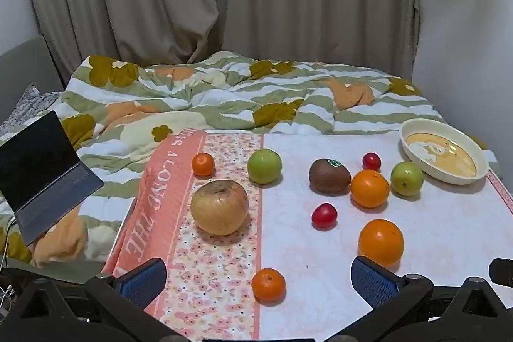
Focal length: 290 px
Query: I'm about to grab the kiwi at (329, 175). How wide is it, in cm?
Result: 6.2 cm.
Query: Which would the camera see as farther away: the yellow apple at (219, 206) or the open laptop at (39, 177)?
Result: The open laptop.
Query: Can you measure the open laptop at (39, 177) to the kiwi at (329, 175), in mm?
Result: 855 mm.
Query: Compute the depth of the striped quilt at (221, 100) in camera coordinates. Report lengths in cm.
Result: 101.0 cm.
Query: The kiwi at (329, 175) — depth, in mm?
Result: 400 mm.
